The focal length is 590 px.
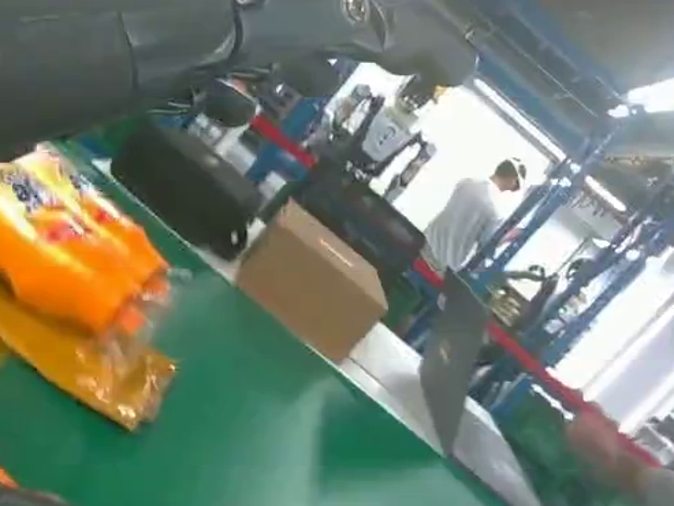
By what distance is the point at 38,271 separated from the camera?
0.42 metres

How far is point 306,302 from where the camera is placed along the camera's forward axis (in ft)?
2.79

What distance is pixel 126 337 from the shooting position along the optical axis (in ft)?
1.44

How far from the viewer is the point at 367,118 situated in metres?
3.14

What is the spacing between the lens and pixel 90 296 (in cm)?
43.2
